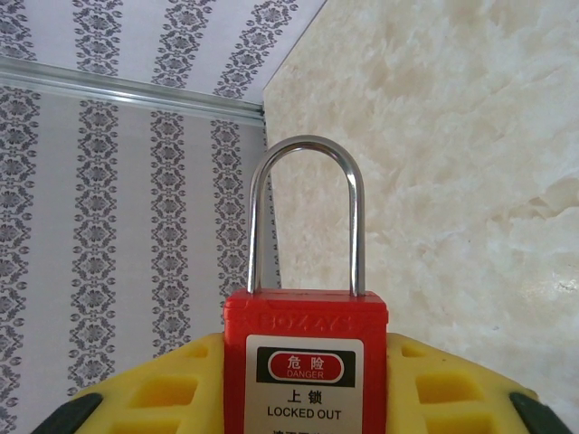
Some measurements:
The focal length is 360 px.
Give me the range from the camera to the spot at (479, 263). Give it in inches. Round it. Leave out the unit. Answer: 14
How far into the scene is the red padlock near (306, 312), counting from the camera? Give it in inches. Round it. Leave out the unit. Answer: 3
Checking: how far is the spot at (353, 204) from my camera right now? Give it in inches. Round it. Leave out the unit. Answer: 4
How distant is the spot at (93, 261) from the red padlock near (306, 312)? Give it in inches. Round it. Leave out the unit. Answer: 27
What is the depth value of the spot at (93, 261)? Give it in inches. Round it. Leave out the unit. Answer: 26
